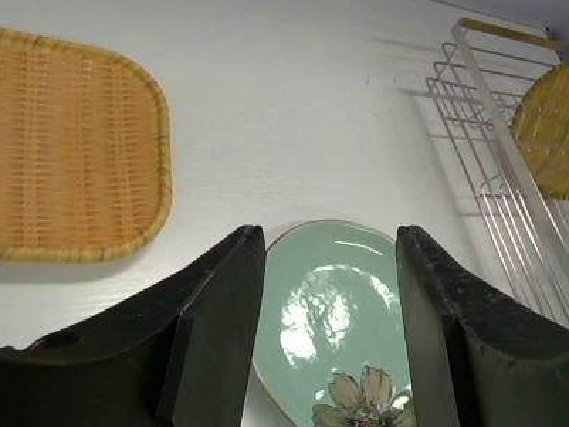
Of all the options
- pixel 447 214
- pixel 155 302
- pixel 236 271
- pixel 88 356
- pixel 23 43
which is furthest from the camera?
pixel 447 214

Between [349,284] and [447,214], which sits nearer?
[349,284]

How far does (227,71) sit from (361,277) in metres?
0.247

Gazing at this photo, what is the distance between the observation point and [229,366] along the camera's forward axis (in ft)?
0.364

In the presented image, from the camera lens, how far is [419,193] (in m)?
0.586

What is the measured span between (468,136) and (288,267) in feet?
1.107

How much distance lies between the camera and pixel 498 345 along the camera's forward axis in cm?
6.6

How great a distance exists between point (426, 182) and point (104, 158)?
33.5 cm

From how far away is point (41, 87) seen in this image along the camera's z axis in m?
0.440

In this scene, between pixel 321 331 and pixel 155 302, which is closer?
pixel 155 302

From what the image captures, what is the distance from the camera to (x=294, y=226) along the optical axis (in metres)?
0.499

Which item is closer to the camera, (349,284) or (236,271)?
(236,271)

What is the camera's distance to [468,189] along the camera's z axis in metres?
0.623

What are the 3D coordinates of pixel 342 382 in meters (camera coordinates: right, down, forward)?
(0.046, 0.130, 0.436)

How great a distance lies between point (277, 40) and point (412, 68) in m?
0.193

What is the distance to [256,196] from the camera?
1.636ft

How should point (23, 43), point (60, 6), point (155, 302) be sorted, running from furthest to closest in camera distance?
point (60, 6)
point (23, 43)
point (155, 302)

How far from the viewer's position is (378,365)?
455 millimetres

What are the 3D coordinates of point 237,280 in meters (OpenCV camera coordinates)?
(-0.009, 0.014, 0.117)

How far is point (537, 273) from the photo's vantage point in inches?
23.53

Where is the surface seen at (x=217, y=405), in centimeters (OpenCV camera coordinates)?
(-1.2, 3.4, 10.3)

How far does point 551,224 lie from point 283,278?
267 millimetres

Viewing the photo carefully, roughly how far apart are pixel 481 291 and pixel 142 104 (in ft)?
1.380
